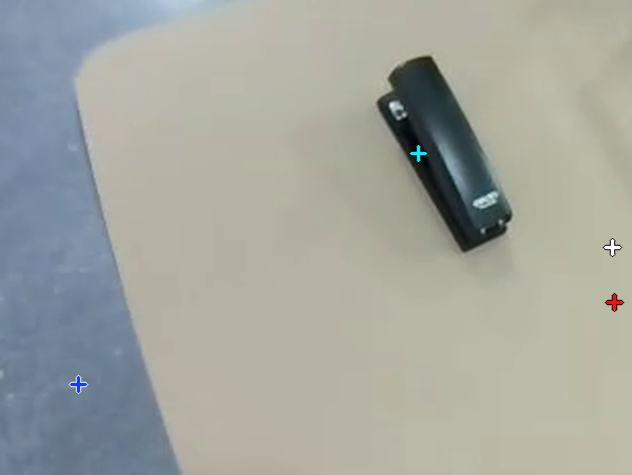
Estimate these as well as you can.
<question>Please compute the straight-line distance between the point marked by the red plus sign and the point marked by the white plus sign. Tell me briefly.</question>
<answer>1.5 inches or so.</answer>
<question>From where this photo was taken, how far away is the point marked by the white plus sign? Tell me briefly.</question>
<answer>Maybe 18.0 inches.</answer>
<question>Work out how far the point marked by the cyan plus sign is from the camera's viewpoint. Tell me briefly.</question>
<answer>18.3 inches or so.</answer>
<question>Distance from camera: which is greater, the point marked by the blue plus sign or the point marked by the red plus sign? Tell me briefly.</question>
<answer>The point marked by the blue plus sign, by depth.</answer>
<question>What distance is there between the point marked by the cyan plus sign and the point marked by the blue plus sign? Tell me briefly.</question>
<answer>Around 42.7 inches, point to point.</answer>
